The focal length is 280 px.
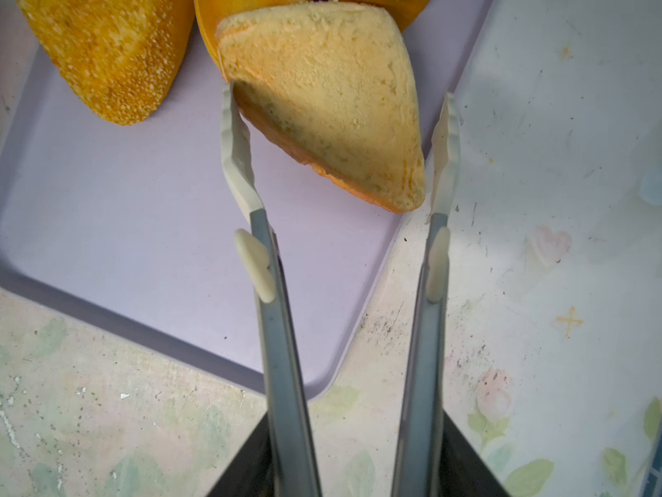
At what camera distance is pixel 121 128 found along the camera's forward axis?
0.708ft

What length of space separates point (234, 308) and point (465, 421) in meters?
0.217

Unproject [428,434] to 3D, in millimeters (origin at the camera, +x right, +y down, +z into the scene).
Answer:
(25, 44, 67)

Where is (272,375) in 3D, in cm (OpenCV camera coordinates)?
(-1.5, 3.2, 7.5)

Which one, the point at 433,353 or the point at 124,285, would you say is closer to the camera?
the point at 433,353

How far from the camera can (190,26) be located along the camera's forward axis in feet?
0.640

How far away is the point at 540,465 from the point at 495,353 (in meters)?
0.114

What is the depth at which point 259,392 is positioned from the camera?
0.713 feet

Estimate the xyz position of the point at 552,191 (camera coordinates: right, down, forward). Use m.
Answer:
(0.189, -0.045, 0.226)

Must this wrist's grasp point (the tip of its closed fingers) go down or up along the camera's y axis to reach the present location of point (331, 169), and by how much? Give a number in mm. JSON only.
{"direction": "up", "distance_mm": 99}

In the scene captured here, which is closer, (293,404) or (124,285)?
(293,404)

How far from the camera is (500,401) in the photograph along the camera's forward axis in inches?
9.20

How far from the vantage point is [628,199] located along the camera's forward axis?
22.8cm

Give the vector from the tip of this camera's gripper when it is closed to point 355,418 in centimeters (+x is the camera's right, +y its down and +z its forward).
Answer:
(1.6, 8.1, 14.0)

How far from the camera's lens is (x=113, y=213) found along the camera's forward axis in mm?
219

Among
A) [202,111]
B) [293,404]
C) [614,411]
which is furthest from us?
[614,411]

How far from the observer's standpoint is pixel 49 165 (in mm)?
217

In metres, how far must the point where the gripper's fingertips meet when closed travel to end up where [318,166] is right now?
0.134

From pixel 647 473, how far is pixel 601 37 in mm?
378

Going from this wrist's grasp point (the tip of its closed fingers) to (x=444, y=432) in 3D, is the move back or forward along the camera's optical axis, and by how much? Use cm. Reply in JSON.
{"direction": "back", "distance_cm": 1.7}

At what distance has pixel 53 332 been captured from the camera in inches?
8.89

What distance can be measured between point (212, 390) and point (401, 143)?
0.743 ft

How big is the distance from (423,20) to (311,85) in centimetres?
12.4

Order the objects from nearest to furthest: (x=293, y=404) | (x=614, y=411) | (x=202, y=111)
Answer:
(x=293, y=404) < (x=202, y=111) < (x=614, y=411)

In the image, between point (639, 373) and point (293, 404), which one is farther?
point (639, 373)

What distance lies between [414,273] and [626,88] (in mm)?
231

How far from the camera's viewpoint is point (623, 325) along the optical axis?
0.764 feet
